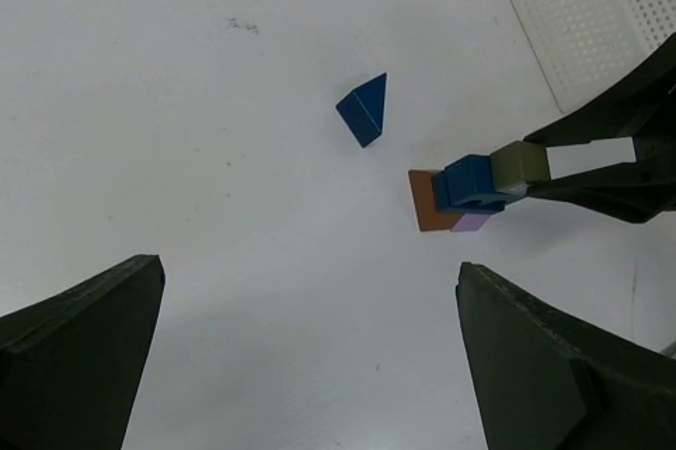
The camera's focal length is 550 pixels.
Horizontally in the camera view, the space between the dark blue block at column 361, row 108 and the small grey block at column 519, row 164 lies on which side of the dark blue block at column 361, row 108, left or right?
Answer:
right
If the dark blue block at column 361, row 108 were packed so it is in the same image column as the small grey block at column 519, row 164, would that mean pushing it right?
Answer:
yes
